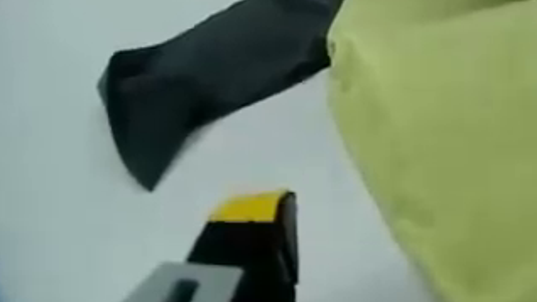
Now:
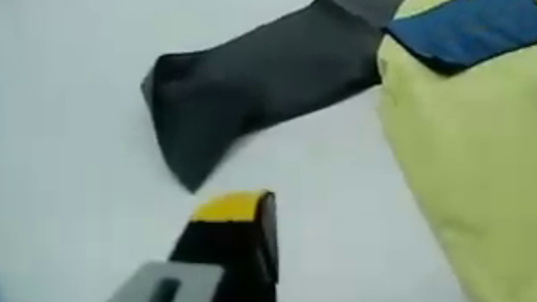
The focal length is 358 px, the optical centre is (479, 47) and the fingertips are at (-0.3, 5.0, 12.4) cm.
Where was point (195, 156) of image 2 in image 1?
[151, 153]
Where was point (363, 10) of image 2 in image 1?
out of view
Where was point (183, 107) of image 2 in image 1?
[137, 104]
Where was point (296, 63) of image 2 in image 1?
[247, 50]
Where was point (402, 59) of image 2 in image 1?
[352, 40]
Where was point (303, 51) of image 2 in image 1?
[253, 38]
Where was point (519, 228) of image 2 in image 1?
[476, 213]
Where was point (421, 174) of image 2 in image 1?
[372, 158]
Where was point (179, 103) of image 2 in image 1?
[134, 100]
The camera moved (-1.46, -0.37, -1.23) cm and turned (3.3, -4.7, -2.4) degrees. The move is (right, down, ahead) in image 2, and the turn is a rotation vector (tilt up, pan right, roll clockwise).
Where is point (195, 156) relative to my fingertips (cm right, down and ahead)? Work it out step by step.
Same point in image 1: (151, 153)
Lens distortion: too large to triangulate
Estimated depth ≈ 18.1 cm
Right of the camera ≈ -19.7 cm
Down from the camera ≈ 7.6 cm
From the fingertips = (right, down, depth) - fingertips = (-19.7, 7.6, 18.1) - (-0.3, 5.0, 12.4) = (-19.4, 2.6, 5.7) cm
Between the fingers? no
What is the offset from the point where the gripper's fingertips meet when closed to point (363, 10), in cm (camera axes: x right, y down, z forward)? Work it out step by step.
Same point in image 1: out of view, so can't triangulate
Estimated depth ≈ 34.8 cm
Right of the camera ≈ -11.8 cm
Down from the camera ≈ -3.7 cm
From the fingertips = (right, down, depth) - fingertips = (-11.8, -3.7, 34.8) - (-0.3, 5.0, 12.4) = (-11.5, -8.7, 22.4) cm
Between the fingers? no
